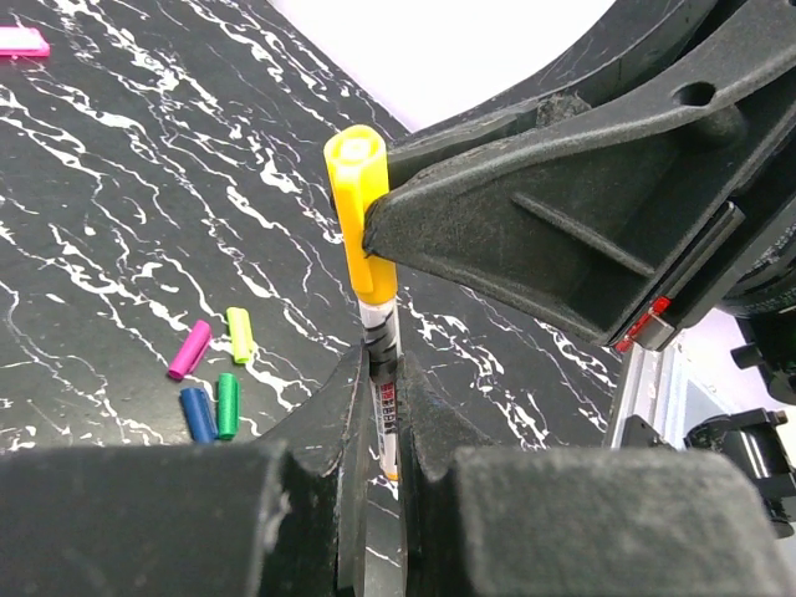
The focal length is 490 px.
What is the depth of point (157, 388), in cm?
30.6
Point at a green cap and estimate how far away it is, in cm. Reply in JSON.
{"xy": [228, 384], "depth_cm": 31.9}
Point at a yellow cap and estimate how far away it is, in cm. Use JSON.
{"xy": [355, 154], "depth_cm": 9.7}
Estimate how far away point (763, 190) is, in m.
0.127
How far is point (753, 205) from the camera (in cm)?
12.8
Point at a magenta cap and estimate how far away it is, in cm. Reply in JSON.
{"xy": [197, 341], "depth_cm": 32.5}
